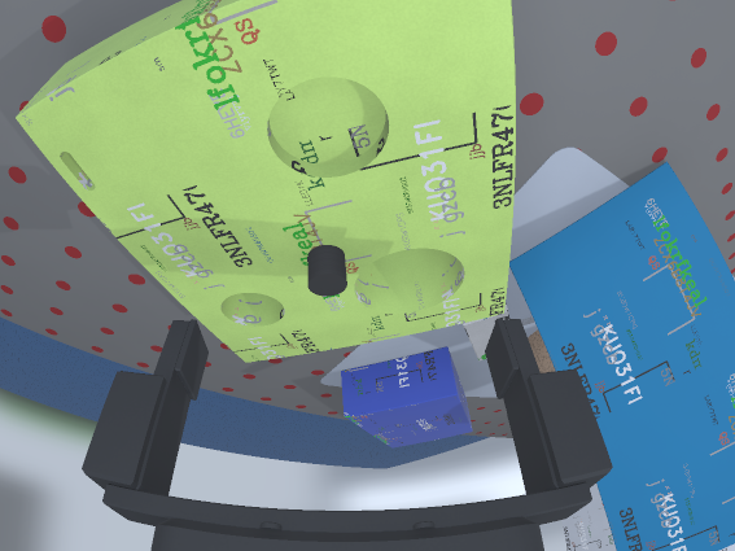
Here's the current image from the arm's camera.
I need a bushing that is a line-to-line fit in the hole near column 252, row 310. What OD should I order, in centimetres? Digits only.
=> 2.9
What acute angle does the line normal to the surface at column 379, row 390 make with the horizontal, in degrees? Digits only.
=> 0
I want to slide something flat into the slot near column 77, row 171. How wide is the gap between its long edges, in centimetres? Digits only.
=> 0.5
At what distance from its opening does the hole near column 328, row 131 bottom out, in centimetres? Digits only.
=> 0.6
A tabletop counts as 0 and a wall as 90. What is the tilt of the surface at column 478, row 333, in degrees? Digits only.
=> 0
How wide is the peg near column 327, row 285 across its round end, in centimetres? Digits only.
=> 1.4
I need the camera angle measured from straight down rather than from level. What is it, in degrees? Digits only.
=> 54
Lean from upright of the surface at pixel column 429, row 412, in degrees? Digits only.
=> 90
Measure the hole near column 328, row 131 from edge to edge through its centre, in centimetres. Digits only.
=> 3.4
